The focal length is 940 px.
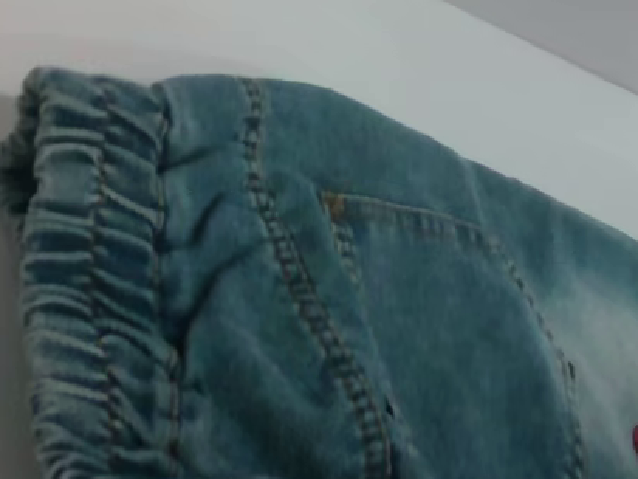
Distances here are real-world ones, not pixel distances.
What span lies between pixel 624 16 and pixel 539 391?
264 millimetres

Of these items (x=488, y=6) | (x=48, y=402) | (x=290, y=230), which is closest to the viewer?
(x=48, y=402)

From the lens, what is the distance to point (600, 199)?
1.759ft

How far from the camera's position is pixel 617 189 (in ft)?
1.837

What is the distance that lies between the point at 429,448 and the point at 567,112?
0.293 meters

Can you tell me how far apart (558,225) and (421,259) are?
0.412ft

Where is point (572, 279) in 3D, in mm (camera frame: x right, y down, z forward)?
(120, 19, 456)

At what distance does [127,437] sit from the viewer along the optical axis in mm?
232

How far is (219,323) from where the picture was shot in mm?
265

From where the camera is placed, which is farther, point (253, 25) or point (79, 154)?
point (253, 25)

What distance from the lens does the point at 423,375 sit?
1.122ft

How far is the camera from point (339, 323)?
0.296 m

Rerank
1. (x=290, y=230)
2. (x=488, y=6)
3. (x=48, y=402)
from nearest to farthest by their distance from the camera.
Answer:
(x=48, y=402) < (x=290, y=230) < (x=488, y=6)

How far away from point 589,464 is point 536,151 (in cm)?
18.1

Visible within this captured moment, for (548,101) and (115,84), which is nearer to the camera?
(115,84)

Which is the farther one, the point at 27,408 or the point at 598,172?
the point at 598,172

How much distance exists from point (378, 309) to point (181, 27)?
0.123 m

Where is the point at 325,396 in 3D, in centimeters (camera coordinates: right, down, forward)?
(0.2, 4.5, 27.2)

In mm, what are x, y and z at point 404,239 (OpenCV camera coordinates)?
(33, 0, 367)

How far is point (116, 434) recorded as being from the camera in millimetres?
231

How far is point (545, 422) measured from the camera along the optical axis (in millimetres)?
378

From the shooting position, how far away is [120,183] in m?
0.258

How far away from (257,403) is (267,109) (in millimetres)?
113
